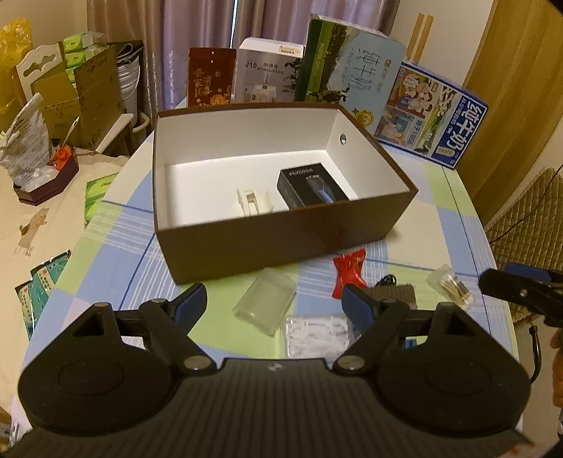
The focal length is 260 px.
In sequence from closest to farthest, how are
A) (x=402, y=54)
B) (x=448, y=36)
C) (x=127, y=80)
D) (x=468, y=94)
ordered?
(x=402, y=54) < (x=468, y=94) < (x=448, y=36) < (x=127, y=80)

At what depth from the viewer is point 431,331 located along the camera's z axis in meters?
0.070

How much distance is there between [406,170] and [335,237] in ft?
1.155

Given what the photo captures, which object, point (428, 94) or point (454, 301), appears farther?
point (428, 94)

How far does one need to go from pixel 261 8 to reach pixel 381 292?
1399mm

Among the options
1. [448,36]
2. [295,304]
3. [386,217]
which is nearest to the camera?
[295,304]

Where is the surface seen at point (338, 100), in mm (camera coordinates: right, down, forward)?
(138, -269, 517)

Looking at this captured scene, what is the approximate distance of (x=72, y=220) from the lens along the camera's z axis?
643mm

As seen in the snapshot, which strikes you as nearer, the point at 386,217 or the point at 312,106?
the point at 386,217

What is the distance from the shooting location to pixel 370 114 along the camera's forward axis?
536 millimetres

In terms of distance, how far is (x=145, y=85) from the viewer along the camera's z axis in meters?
1.303

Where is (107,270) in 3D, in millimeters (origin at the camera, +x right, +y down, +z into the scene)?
(-234, 65, 308)

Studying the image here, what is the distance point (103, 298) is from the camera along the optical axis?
0.281 m

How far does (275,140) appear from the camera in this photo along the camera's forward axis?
488 mm

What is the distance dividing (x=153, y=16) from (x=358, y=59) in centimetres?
127.8

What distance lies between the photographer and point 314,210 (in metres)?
0.279

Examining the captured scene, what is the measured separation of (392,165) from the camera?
0.369m

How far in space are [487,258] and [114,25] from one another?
2090 millimetres

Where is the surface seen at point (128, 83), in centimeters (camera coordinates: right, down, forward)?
(-80.0, -76.0, 111.3)

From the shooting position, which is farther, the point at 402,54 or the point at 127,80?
the point at 127,80

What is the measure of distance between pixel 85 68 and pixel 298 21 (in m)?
1.047

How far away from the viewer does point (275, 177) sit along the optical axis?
0.471 m

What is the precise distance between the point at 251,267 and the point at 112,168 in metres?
0.762
